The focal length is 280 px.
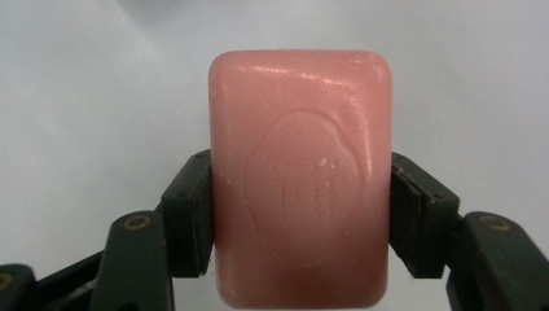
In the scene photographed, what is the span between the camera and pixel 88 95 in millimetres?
150

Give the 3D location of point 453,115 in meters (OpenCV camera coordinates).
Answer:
(0.102, -0.022, 0.158)

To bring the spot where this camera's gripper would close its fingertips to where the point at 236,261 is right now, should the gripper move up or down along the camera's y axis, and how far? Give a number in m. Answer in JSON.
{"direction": "down", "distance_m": 0.024}

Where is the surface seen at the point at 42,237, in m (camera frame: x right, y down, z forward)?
(-0.124, 0.044, 0.149)

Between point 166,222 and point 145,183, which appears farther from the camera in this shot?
point 145,183

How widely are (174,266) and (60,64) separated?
14.1 cm

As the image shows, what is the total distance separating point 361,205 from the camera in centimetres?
8.0

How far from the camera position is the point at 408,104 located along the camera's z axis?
0.515 feet

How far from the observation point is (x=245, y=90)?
0.08 metres

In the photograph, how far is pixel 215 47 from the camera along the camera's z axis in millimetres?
152

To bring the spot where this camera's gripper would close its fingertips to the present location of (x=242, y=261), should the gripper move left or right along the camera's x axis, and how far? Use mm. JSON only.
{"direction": "left", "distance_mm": 18}

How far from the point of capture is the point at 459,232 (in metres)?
0.07

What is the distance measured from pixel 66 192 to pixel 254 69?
136 mm

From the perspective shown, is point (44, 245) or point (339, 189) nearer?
point (339, 189)

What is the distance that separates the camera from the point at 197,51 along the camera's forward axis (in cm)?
15.2

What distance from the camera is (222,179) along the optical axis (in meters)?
0.08

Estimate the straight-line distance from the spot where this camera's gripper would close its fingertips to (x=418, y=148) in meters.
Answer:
0.09

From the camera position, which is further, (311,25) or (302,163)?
(311,25)

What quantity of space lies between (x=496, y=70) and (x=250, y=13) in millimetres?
142

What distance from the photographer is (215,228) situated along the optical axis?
0.277 feet

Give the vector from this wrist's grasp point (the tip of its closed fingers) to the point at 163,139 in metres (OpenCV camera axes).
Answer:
(-0.068, -0.015, 0.040)

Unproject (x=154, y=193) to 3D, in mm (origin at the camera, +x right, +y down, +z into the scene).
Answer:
(-65, 21, 152)

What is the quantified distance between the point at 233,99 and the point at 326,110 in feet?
0.08

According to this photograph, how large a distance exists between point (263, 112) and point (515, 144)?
16.4cm

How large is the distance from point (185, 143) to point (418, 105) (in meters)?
0.13
